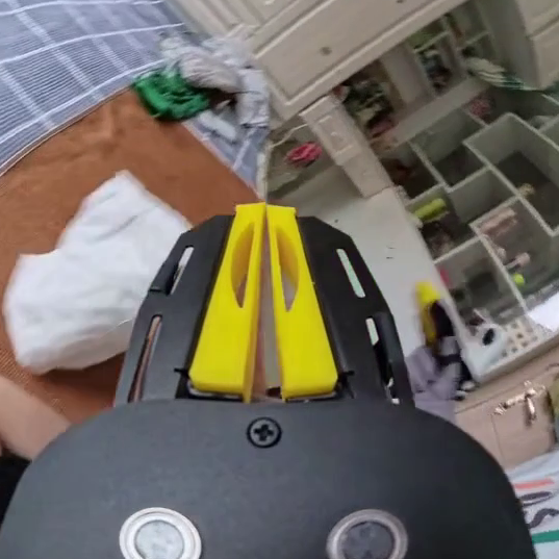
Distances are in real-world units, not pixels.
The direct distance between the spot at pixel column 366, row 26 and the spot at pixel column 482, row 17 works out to 1.87m.
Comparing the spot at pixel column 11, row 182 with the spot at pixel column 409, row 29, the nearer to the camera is the spot at pixel column 11, row 182.
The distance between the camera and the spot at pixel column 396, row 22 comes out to 1.67m.
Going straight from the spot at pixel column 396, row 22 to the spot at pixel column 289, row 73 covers 1.03m.
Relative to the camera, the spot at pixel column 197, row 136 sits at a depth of 1.41m.
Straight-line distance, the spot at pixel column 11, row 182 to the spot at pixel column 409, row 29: 2.81m.
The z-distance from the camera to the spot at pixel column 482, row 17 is 1.95m.
